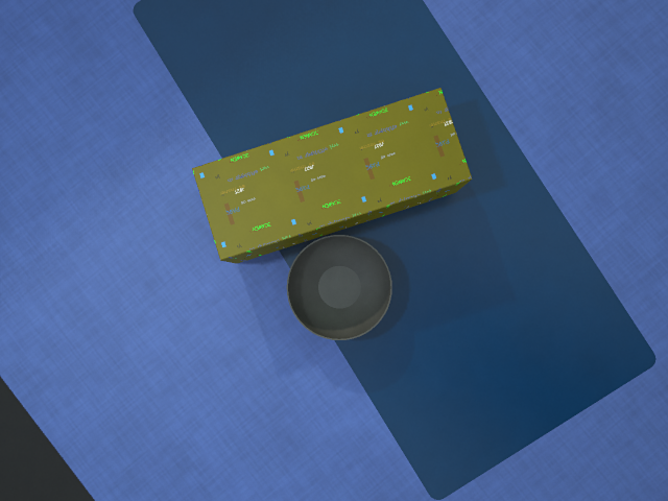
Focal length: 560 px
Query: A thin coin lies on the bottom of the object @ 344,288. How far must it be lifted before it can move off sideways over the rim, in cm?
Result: around 3.7 cm
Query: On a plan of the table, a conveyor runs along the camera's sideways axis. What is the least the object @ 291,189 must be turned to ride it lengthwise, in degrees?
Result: around 18°
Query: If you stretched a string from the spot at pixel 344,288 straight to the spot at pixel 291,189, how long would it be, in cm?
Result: around 13.2 cm
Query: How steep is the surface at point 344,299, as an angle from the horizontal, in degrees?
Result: around 0°
